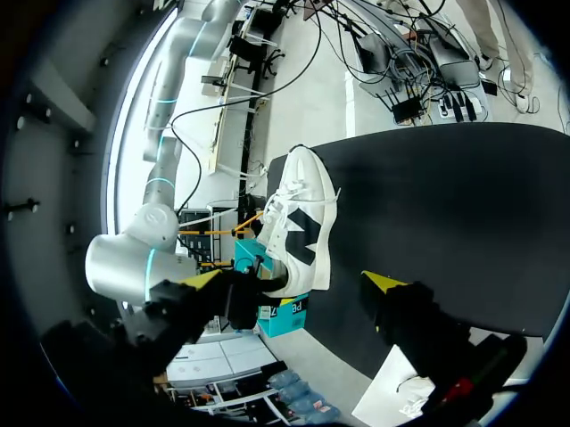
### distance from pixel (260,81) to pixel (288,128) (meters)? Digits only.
1.93

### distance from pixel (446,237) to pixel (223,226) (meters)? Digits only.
3.37

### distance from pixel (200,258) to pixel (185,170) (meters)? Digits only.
1.50

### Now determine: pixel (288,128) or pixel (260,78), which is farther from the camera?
pixel (260,78)

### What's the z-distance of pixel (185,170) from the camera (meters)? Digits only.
2.84

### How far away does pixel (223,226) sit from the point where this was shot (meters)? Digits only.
3.31

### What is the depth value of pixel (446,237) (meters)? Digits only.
0.26

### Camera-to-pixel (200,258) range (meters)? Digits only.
2.75

